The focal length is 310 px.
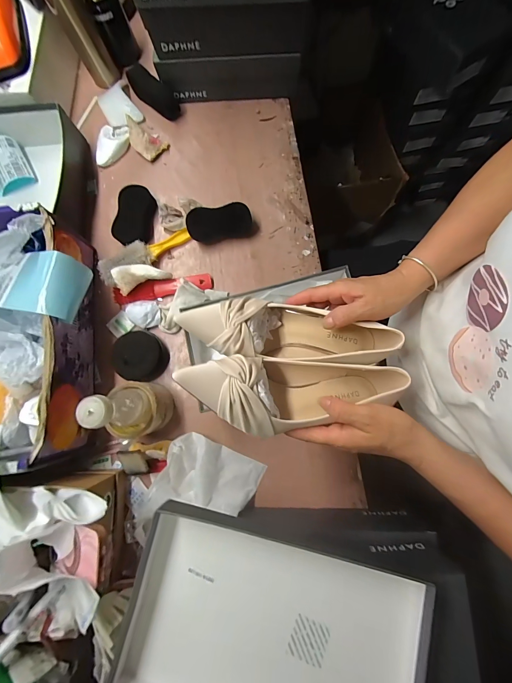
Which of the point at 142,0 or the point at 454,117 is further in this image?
the point at 454,117

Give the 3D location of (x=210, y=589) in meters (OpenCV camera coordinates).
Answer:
(-0.050, 0.278, 0.366)

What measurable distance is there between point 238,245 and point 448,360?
459 millimetres

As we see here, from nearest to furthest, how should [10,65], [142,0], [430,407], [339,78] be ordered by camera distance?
[430,407] → [142,0] → [10,65] → [339,78]

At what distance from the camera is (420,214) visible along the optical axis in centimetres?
133.4

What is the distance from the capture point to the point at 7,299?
0.487 meters

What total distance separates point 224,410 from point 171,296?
0.380 metres

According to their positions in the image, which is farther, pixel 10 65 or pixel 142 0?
pixel 10 65

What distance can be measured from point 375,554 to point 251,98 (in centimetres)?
89.0

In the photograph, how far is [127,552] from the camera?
545mm

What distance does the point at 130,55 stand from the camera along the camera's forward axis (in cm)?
69.5

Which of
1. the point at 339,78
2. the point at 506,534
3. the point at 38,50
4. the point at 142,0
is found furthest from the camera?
the point at 339,78

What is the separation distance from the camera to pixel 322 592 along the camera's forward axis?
1.173 ft

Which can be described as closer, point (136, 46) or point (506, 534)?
point (506, 534)

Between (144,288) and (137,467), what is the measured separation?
322 millimetres

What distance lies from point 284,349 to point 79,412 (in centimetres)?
27.5

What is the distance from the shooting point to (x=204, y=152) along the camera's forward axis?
0.663 m

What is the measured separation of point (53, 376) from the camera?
0.485 m

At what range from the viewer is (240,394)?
30.0cm

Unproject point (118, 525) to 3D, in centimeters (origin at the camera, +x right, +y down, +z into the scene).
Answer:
(-22.6, 30.4, 54.5)

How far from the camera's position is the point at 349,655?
0.346 m

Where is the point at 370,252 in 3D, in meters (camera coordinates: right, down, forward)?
(0.234, -0.185, 0.601)

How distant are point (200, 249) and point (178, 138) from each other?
0.273m
